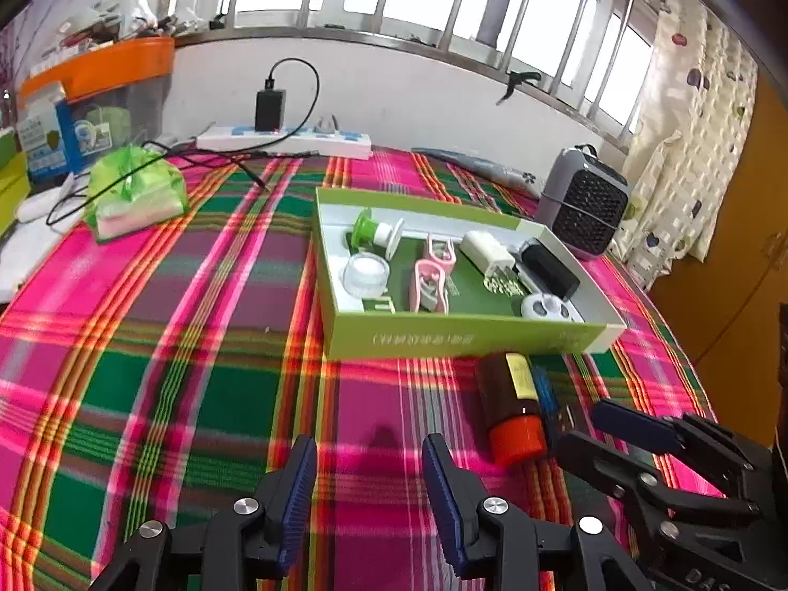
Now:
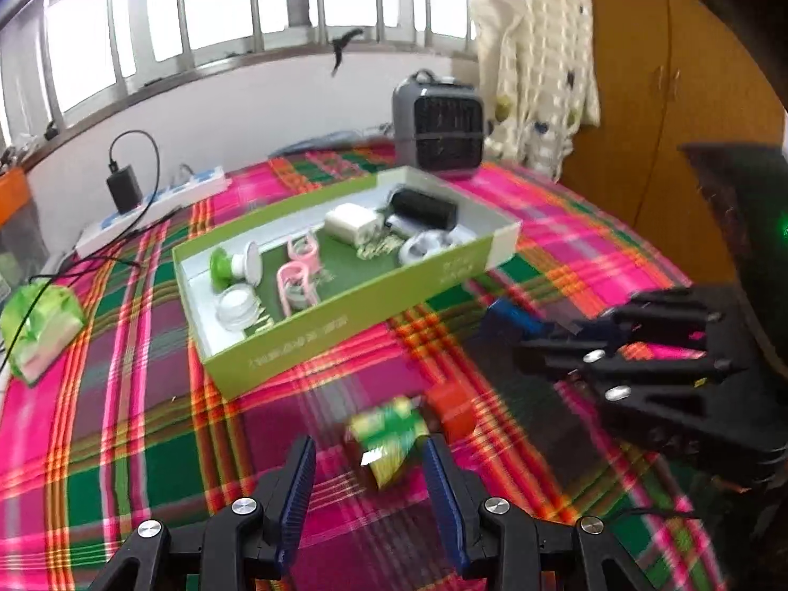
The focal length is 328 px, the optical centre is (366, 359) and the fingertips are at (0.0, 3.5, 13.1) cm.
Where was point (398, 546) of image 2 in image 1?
[442, 566]
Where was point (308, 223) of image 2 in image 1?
[448, 232]
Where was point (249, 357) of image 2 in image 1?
[376, 330]
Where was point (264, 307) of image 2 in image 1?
[388, 288]
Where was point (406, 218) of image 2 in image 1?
[531, 272]
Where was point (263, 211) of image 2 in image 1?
[407, 198]
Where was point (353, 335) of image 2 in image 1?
[463, 355]
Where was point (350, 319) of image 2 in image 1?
[473, 341]
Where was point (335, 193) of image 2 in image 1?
[478, 217]
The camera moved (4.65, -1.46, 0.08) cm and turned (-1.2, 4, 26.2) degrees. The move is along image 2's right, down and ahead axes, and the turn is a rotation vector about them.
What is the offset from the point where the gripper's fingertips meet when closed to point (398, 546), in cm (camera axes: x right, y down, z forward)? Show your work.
In image 1: (442, 566)
Lens distortion: too large to triangulate
Depth ≈ 12.1 cm
Right of the camera ≈ 1.3 cm
Down from the camera ≈ 7.8 cm
From the fingertips = (right, down, depth) - fingertips = (1.3, 7.8, 12.1) - (0.0, 3.5, 13.1) = (1.3, 4.3, -1.0) cm
Between the fingers? no
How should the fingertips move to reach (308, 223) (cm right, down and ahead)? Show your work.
In image 1: (448, 232)
Lens distortion: too large to triangulate
Depth ≈ 27.8 cm
Right of the camera ≈ -5.3 cm
Down from the camera ≈ -12.3 cm
From the fingertips = (right, down, depth) - fingertips = (-5.3, -12.3, 27.8) - (0.0, 3.5, 13.1) = (-5.3, -15.8, 14.7) cm
Between the fingers? no
